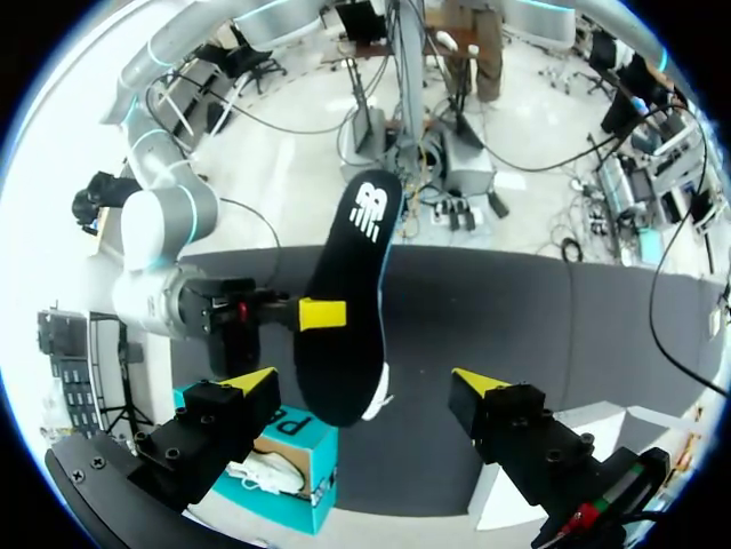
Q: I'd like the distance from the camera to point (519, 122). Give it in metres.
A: 1.292m
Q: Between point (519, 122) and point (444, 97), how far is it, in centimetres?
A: 62.3cm
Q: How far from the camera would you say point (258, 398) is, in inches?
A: 3.2in
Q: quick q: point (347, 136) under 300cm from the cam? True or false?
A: True
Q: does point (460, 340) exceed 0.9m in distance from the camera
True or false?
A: False
